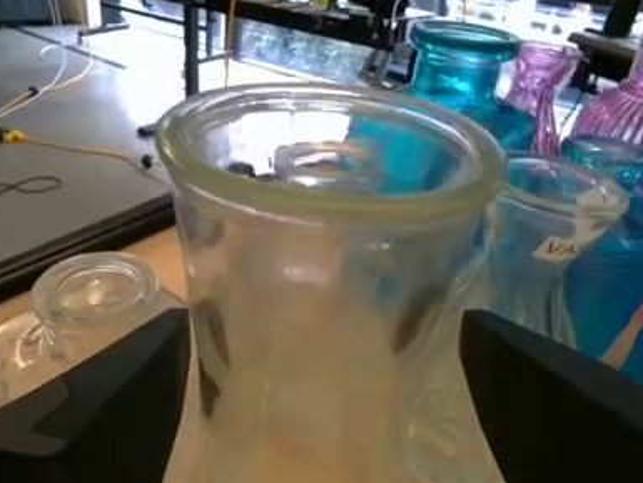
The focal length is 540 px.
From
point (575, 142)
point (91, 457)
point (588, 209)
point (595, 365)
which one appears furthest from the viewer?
point (575, 142)

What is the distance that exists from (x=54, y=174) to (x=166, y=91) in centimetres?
129.1

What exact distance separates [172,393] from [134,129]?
3.135 m

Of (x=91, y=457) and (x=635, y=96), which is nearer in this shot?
(x=91, y=457)

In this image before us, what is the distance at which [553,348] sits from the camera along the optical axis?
89 millimetres

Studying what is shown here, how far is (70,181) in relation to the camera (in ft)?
7.899

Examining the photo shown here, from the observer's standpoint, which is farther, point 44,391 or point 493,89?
point 493,89

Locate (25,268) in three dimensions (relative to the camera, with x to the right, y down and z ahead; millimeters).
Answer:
(-272, 25, 473)

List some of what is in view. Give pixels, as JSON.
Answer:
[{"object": "wide-mouthed clear vase", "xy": [319, 266]}]

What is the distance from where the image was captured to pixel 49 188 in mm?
2328

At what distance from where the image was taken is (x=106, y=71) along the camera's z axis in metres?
3.746

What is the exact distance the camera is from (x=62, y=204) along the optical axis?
223.3cm

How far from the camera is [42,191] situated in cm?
230.8

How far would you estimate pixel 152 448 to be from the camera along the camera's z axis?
0.082 meters

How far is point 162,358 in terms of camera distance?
84 mm

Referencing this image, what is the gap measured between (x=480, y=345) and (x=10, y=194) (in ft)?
8.438

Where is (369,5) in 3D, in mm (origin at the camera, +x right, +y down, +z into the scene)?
(190, -957, 2206)

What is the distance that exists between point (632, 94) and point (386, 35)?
1.833 meters
